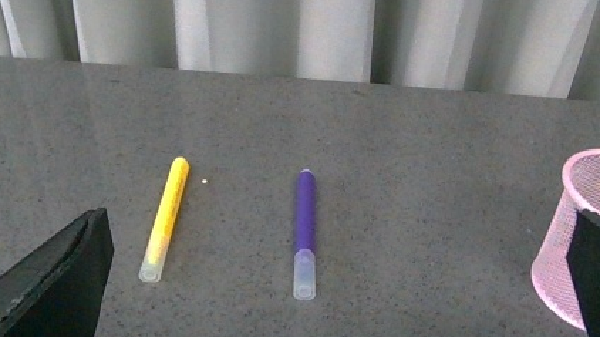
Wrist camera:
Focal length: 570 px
How far does the purple pen sit from the gripper fingertips?
approximately 32.8 centimeters
